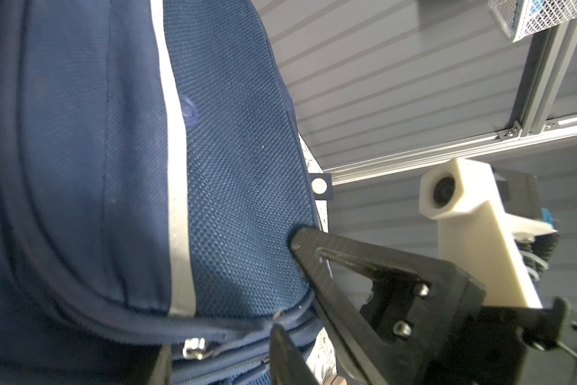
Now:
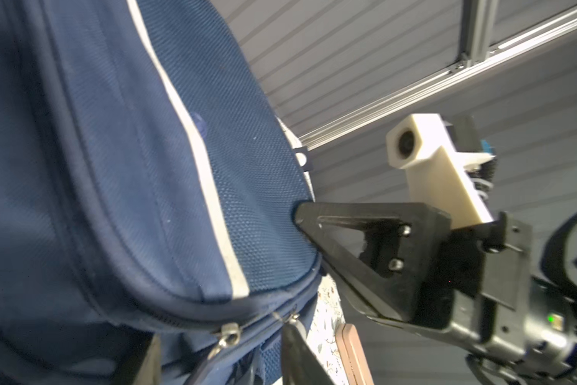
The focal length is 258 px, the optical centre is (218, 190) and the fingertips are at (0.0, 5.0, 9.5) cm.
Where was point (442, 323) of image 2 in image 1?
out of view
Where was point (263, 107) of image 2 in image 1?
[282, 119]
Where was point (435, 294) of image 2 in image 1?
[447, 381]
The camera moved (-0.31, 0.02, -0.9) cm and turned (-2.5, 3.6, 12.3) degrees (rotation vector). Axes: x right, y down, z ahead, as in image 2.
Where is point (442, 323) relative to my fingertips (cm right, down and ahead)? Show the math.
Same point in image 1: out of view, so can't triangulate
Estimated depth ≈ 11.8 cm
Right of the camera ≈ 10.3 cm
Down from the camera ≈ 5.7 cm
Offset = (right, down, depth) - fingertips = (10.3, 5.7, 11.8) - (0.0, 5.0, 9.5) = (10.3, 0.7, 2.3) cm
If I closed now, would that point be between the fingertips? no
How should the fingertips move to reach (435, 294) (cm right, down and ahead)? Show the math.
Same point in image 1: (447, 381)
Lens distortion: small, but non-square pixels can throw off triangulation
Estimated depth ≈ 12.9 cm
Right of the camera ≈ 10.9 cm
Down from the camera ≈ 4.9 cm
Offset = (right, down, depth) - fingertips = (10.9, 4.9, 12.9) - (0.0, 5.0, 9.5) = (10.9, -0.1, 3.4) cm
If I closed now, would that point be between the fingertips? no
